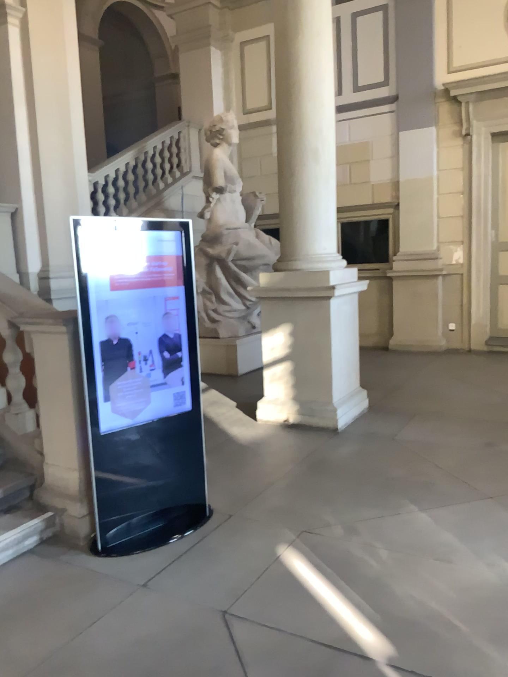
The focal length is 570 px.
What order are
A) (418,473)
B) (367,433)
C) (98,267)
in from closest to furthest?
(98,267) < (418,473) < (367,433)

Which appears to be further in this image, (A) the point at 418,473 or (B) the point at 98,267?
(A) the point at 418,473

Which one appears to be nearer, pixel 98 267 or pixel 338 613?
pixel 338 613

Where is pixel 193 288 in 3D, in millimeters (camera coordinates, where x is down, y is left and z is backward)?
(-318, 444, -4203)

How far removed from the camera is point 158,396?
336cm

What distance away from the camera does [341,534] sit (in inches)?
124

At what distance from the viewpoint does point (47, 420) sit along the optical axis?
3.34 meters

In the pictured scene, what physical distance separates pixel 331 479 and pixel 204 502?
100 centimetres

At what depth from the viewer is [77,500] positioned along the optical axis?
3.30 meters

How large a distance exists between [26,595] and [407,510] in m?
2.15

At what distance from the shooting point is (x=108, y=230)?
3.16 m

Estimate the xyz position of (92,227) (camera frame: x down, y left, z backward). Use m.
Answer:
(-0.57, 0.89, -3.13)

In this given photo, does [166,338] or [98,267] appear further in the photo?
[166,338]

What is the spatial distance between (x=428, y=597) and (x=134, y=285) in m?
2.16

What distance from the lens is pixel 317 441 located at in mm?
4844

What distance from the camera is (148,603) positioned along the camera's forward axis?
2.60 metres

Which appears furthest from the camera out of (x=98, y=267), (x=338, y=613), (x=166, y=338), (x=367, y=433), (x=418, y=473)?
(x=367, y=433)

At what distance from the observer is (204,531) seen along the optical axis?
3275 millimetres

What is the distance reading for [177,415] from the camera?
11.2 ft

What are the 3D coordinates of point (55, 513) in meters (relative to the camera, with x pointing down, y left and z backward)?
(1.08, 1.17, -3.34)

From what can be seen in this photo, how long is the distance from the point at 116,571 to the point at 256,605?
0.79 metres

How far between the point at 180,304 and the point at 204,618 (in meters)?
1.70

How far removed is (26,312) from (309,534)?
210 centimetres
